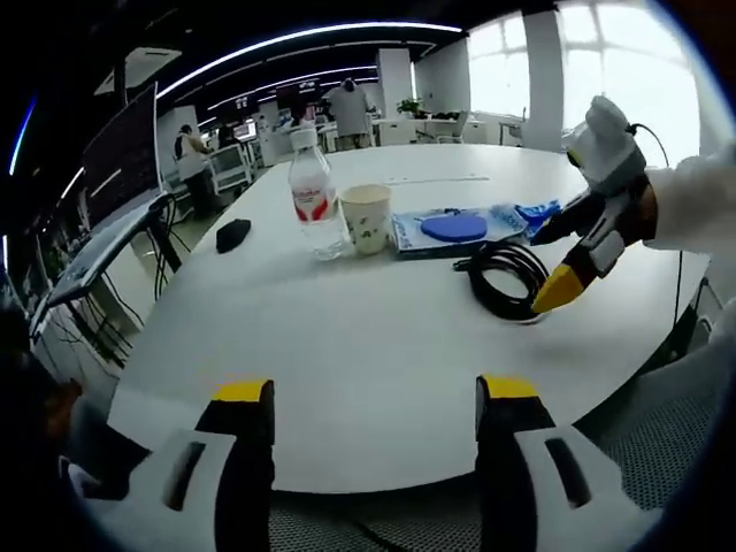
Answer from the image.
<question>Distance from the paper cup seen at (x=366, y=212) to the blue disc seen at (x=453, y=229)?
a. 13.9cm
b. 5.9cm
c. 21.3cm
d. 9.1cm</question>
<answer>a</answer>
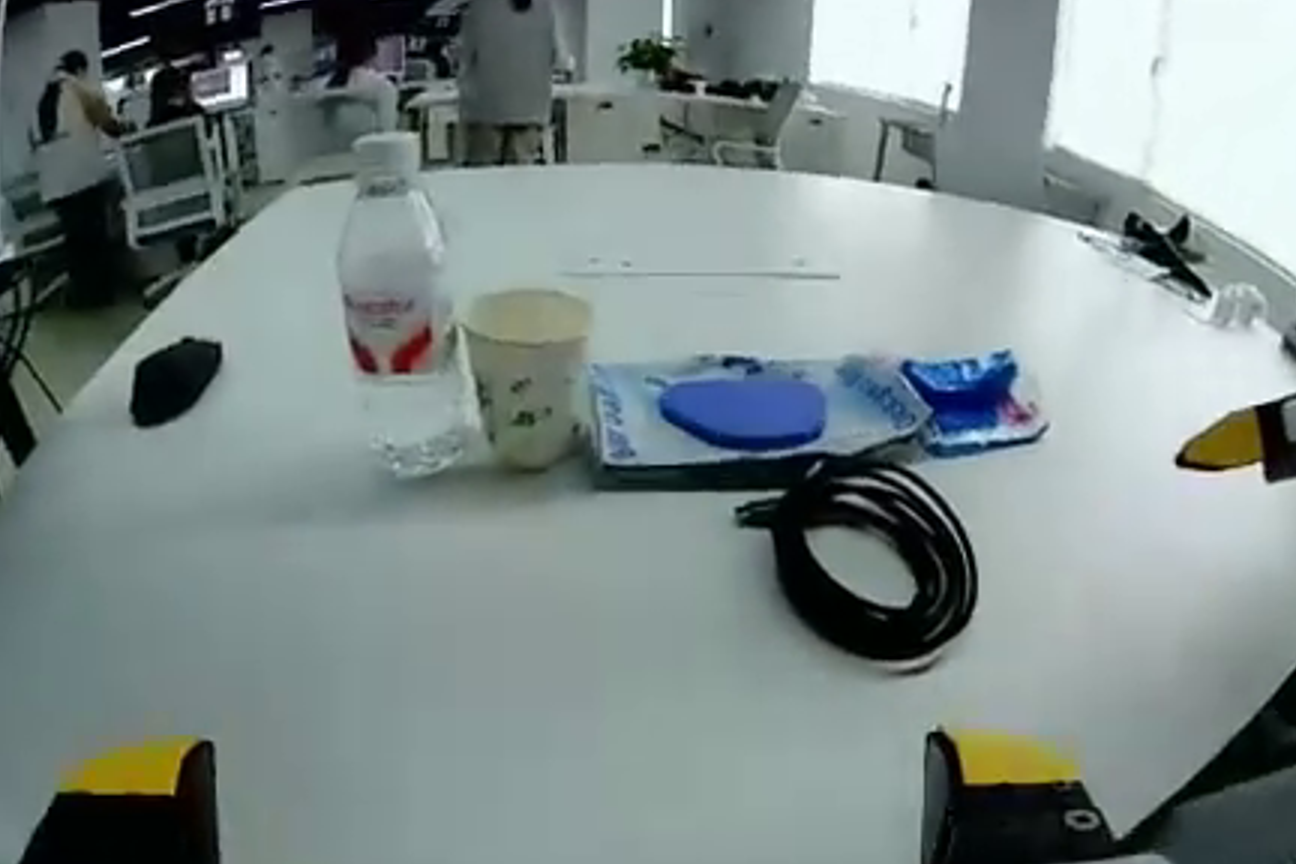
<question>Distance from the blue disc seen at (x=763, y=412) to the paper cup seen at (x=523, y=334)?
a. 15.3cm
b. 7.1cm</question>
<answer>a</answer>
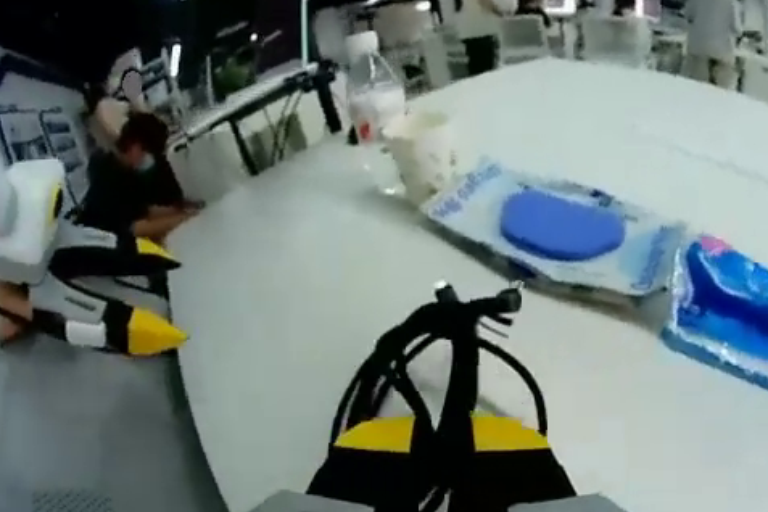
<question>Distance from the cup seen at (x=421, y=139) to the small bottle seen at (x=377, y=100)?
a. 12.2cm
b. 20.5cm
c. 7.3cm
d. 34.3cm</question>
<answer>c</answer>
